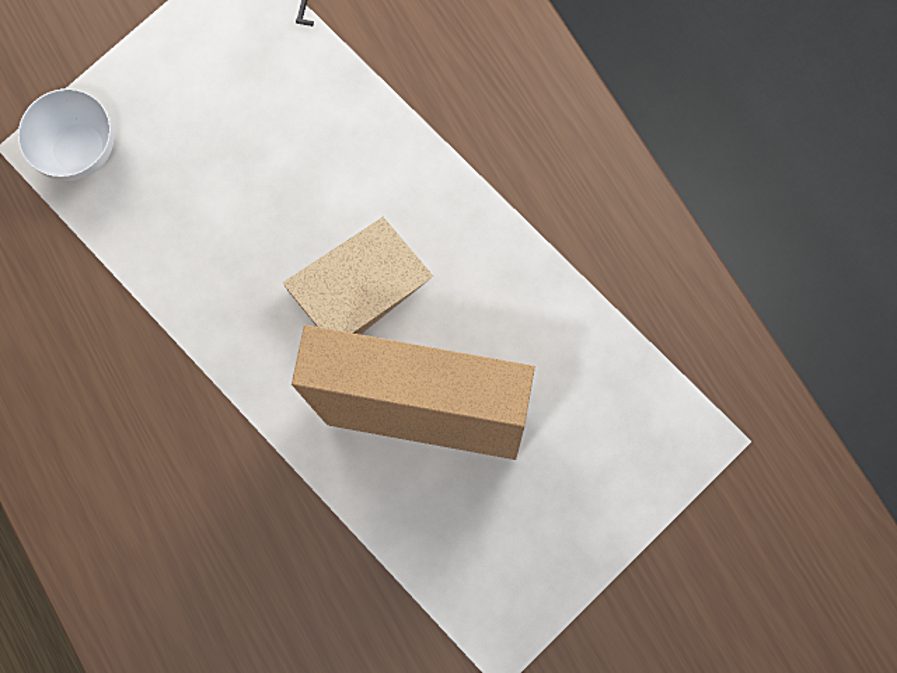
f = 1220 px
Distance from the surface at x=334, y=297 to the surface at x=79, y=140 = 28.0 cm
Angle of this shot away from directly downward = 12 deg
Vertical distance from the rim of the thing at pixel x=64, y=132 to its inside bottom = 3.7 cm
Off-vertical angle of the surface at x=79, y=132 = 89 deg
